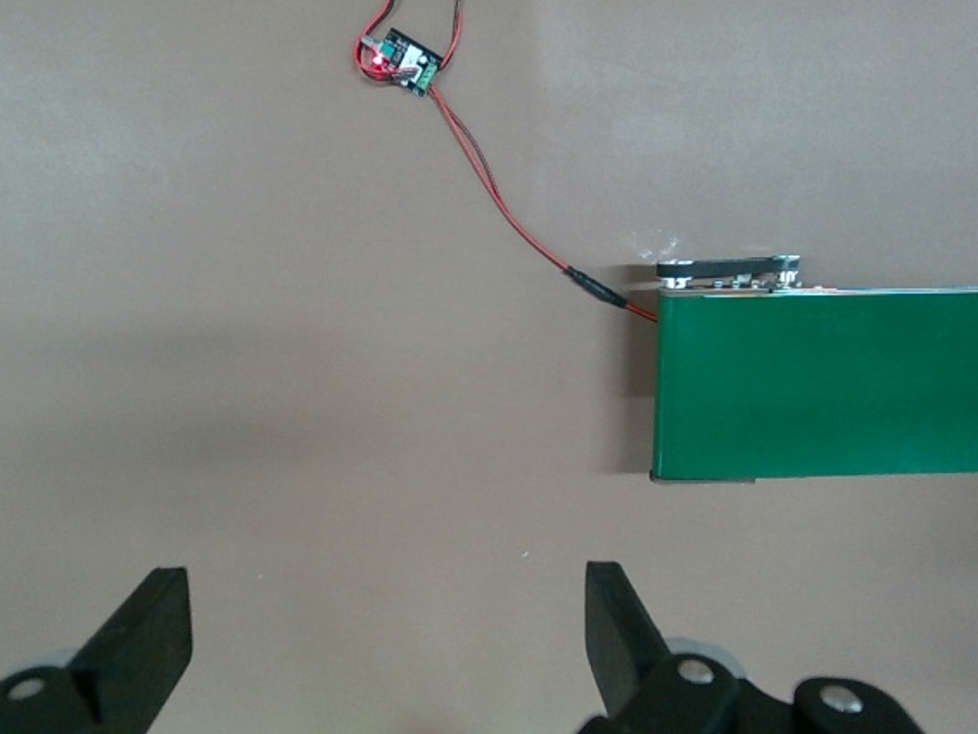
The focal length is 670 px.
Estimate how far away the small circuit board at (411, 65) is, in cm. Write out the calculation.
Actual span ~ 4.9 cm
Endpoints: (379, 45), (432, 78)
Span in the image = sqrt((432 - 379)**2 + (78 - 45)**2) = 62 px
Depth = focal length * actual span / span in the image = 670 * 4.9 / 62 = 53.0 cm
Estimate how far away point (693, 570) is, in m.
0.626
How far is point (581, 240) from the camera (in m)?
0.572
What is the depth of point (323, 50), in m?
0.545
